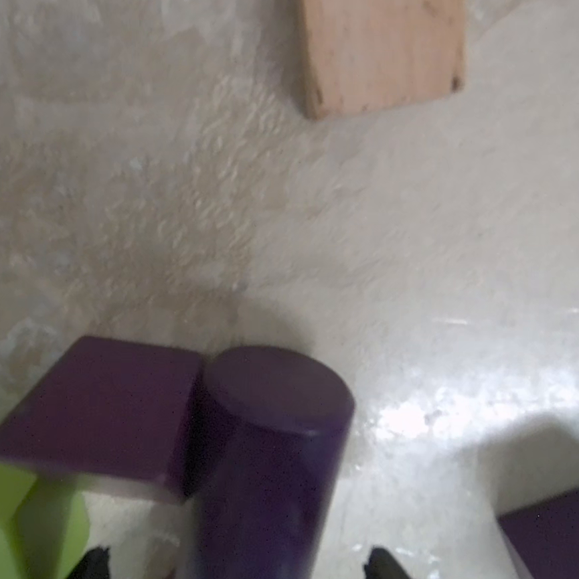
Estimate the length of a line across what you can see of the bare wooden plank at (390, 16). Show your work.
Physical size: about 2.5 cm
Edges: (302, 21), (466, 13)
Apparent size = sqrt((466 - 302)^2 + (21 - 13)^2) = 164 px
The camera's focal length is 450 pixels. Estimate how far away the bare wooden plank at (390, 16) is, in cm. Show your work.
Depth = focal length * physical size / apparent size = 450 * 2.5 / 164 = 6.9 cm
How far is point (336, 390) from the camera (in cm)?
8.7
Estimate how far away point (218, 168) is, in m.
0.091
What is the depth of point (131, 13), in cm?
8.4
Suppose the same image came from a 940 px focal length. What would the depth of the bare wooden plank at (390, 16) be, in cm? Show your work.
Depth = focal length * physical size / apparent size = 940 * 2.5 / 164 = 14.3 cm
